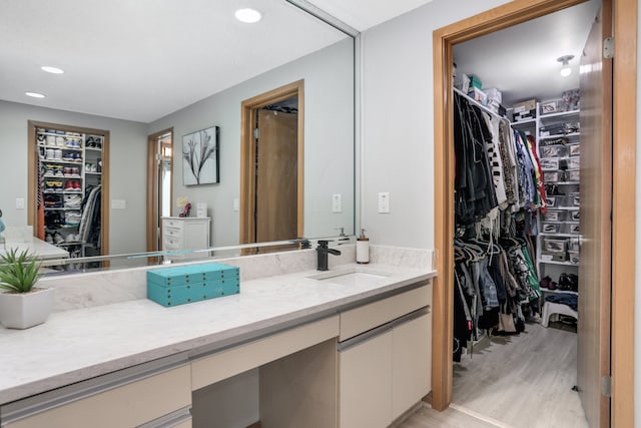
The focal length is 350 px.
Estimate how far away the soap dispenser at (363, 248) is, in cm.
222.9
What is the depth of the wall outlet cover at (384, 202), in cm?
222.5
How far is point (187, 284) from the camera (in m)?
1.324
